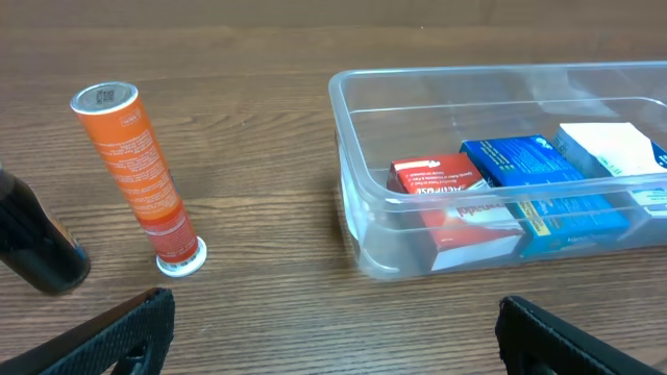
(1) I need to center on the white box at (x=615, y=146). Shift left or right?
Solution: right
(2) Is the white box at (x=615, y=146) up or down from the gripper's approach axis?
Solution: down
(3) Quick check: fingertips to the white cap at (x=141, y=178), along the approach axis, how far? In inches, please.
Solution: 3.4 in
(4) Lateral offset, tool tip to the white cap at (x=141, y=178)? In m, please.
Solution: 0.099 m left
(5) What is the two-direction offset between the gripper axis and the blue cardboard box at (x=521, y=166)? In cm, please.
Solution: 15.6 cm right / 3.5 cm down
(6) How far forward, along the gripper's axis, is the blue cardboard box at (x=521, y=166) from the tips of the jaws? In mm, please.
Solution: 192 mm
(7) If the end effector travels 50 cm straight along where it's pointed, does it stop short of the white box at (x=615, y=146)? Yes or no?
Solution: no
